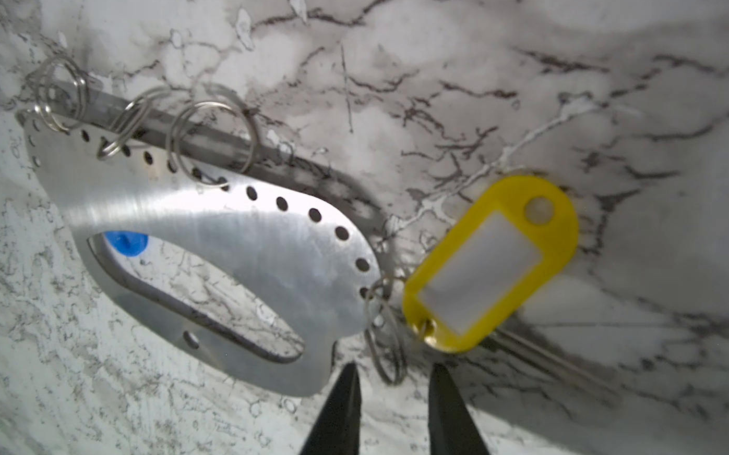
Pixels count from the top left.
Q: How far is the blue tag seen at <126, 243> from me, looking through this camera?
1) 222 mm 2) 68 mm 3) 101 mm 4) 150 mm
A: 4)
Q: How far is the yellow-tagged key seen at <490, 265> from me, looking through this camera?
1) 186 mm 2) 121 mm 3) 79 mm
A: 3)
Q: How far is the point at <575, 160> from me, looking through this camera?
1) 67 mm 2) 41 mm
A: 1)
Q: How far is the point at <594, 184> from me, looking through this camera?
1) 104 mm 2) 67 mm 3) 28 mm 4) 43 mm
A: 2)
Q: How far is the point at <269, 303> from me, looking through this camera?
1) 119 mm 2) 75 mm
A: 1)
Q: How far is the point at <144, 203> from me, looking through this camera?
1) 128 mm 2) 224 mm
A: 1)
